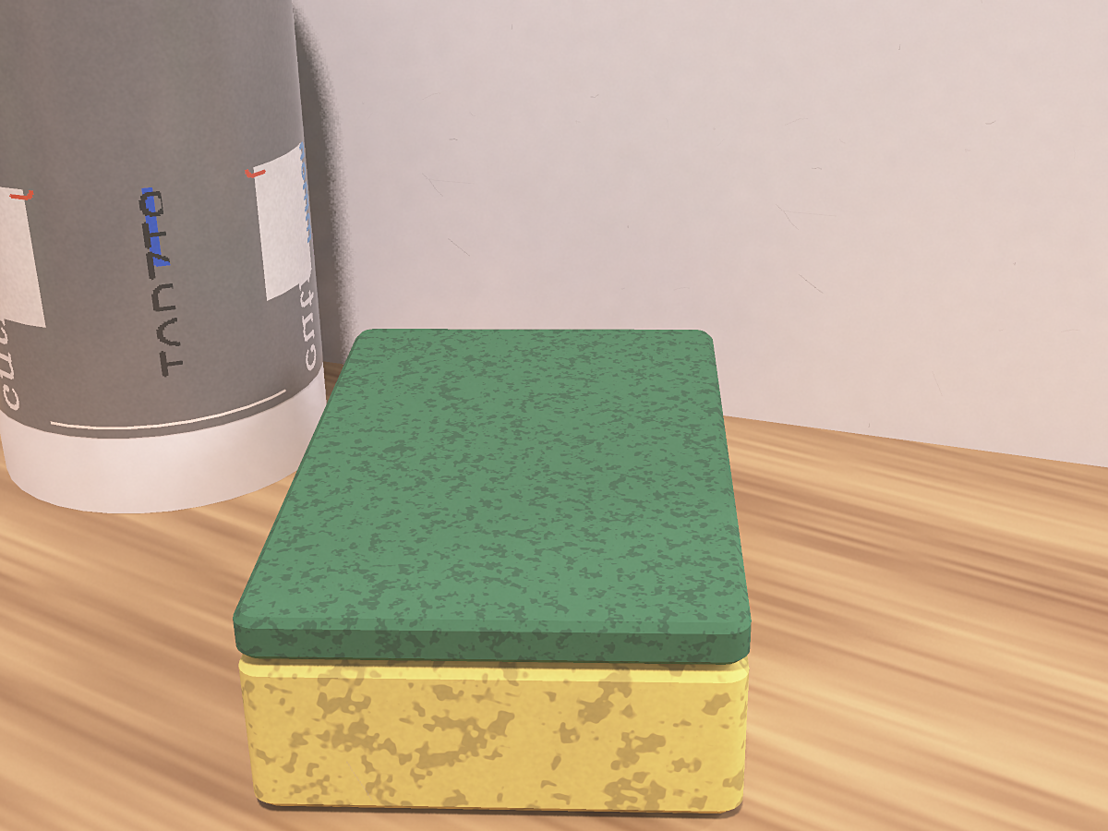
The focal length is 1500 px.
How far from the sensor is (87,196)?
244 millimetres

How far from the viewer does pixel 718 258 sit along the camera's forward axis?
0.951 ft

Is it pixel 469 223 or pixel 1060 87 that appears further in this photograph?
pixel 469 223

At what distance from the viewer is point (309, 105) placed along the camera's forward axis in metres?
0.308

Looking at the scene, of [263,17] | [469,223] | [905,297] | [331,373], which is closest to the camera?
[263,17]

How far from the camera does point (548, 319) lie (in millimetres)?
308

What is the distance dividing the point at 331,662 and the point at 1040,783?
0.094 metres

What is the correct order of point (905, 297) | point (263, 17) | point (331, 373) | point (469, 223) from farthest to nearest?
point (331, 373)
point (469, 223)
point (905, 297)
point (263, 17)

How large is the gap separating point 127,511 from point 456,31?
0.362 ft

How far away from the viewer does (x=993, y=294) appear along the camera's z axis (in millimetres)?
274

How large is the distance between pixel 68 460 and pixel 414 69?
101mm

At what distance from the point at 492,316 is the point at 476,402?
0.250ft

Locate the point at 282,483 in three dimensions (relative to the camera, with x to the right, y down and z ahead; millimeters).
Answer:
(-51, 13, 279)

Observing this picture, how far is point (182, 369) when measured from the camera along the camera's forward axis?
0.259 m

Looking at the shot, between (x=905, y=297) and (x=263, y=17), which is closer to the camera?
(x=263, y=17)

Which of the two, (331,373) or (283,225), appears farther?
(331,373)

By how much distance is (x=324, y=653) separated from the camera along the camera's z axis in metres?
0.182

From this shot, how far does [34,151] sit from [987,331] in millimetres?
170

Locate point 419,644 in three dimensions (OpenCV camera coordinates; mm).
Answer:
(-16, 28, 181)

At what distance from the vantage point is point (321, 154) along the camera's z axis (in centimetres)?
31.1

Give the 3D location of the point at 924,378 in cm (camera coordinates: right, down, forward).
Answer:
(7.1, -0.7, 28.5)

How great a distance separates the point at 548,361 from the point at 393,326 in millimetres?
77

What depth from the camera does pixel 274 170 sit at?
26.1cm
